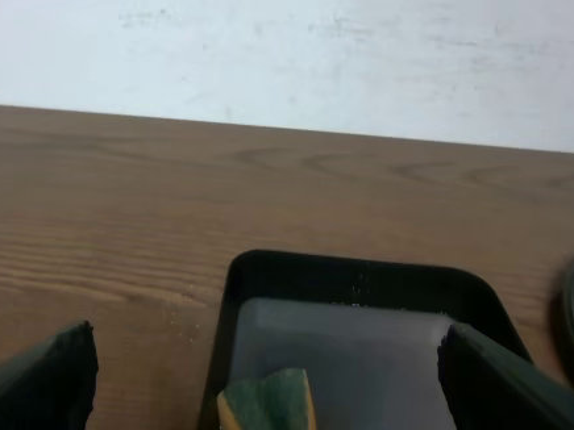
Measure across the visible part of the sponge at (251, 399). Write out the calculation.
True span ≈ 4.9 cm
Edges: (217, 399), (311, 399)
Apparent span = 311 − 217 = 94 px
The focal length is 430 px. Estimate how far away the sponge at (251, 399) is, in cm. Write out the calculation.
Distance = focal length × true span / apparent span = 430 × 4.9 / 94 = 22.4 cm
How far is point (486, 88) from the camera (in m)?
0.57
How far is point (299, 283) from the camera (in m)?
0.32
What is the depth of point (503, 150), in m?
0.60
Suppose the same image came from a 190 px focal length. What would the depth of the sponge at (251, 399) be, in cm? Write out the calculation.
Distance = focal length × true span / apparent span = 190 × 4.9 / 94 = 9.9 cm
